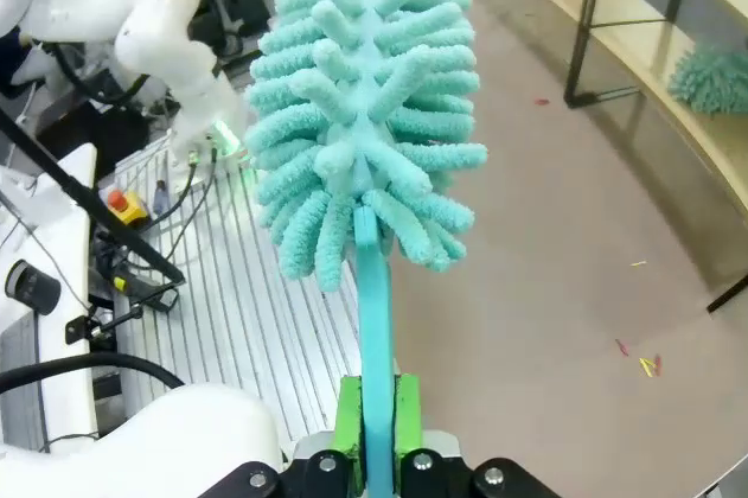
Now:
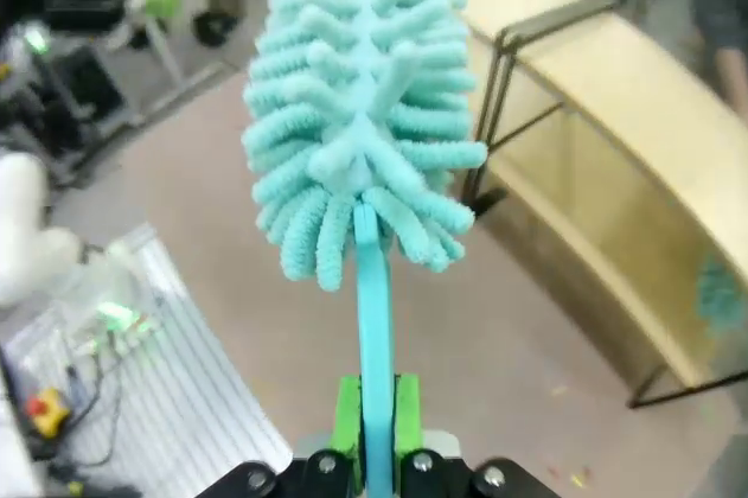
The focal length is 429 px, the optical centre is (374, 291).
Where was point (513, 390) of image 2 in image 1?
[591, 250]
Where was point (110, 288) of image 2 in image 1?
[230, 111]
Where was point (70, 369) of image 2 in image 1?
[161, 182]
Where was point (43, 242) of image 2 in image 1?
[186, 43]
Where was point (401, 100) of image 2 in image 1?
moved
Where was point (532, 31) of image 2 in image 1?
out of view
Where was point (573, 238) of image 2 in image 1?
[664, 95]
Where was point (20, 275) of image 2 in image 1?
[160, 47]
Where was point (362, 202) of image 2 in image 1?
moved
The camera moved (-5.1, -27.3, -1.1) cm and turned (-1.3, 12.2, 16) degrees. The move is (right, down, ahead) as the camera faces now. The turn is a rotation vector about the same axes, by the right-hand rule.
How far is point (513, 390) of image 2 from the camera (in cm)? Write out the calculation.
Same point in image 1: (591, 250)
Lens distortion: too large to triangulate
Depth ≈ 58.2 cm
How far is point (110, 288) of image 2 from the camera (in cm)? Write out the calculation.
Same point in image 1: (230, 111)
Lens distortion: too large to triangulate
Depth ≈ 73.8 cm
